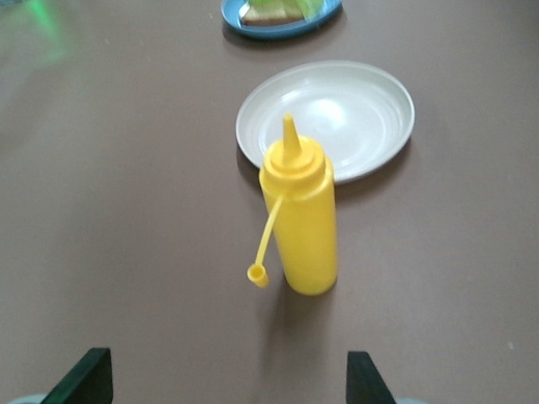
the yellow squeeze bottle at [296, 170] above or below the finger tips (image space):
Above.
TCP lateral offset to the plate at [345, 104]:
Right: 4.6 inches.
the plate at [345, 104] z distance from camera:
19.0 inches.
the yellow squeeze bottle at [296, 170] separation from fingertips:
4.7 inches.
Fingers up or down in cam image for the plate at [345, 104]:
Up.
